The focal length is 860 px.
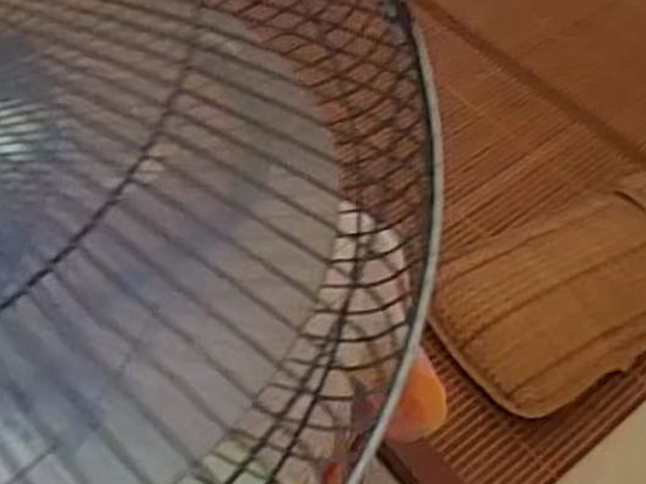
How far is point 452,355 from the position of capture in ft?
3.44

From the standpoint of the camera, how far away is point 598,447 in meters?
1.01

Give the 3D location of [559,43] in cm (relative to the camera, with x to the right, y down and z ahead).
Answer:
(43.5, -36.5, 154.9)

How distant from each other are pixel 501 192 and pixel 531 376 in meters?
0.35

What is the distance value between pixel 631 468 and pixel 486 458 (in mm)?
169

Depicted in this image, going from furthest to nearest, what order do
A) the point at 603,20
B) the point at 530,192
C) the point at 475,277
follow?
the point at 603,20 > the point at 530,192 > the point at 475,277

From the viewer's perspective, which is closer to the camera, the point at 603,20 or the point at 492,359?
the point at 492,359

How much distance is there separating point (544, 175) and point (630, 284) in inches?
10.22

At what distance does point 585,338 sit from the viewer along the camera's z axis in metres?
1.04

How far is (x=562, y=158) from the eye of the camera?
1277mm

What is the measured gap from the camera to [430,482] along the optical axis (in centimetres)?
95.4

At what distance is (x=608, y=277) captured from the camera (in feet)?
3.52

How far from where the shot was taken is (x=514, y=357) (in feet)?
3.39

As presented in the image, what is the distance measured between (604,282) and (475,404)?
230 mm

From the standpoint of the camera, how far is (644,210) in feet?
3.74

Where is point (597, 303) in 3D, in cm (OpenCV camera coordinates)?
(34.3, 7.6, 105.9)

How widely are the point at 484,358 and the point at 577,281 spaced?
159 millimetres

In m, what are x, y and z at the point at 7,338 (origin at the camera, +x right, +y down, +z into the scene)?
(-0.117, 0.036, 0.324)

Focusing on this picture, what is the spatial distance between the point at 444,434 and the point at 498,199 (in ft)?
1.31

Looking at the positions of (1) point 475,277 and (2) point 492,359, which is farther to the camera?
(1) point 475,277

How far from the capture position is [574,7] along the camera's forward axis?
5.183 ft

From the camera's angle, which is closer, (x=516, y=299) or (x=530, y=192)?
(x=516, y=299)

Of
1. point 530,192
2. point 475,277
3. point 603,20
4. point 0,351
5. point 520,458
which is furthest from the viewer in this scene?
point 603,20
